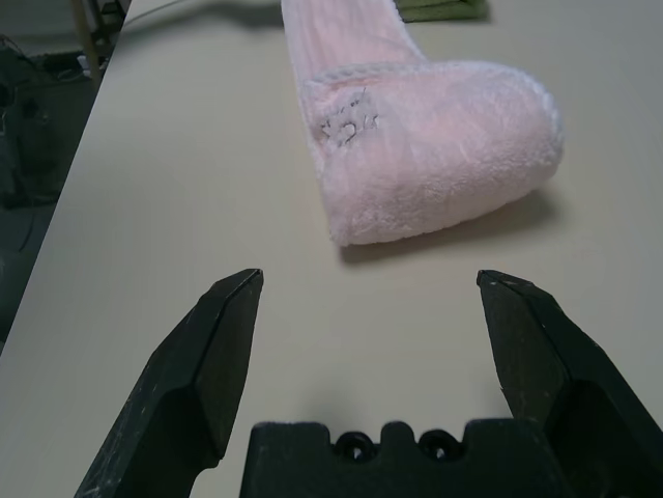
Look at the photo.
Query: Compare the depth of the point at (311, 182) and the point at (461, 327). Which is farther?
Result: the point at (311, 182)
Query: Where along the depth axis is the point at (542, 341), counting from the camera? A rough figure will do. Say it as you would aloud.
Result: eighty-seven millimetres
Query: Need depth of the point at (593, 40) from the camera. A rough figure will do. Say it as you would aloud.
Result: three hundred eighty-two millimetres
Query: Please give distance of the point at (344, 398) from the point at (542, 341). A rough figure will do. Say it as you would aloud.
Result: ninety millimetres
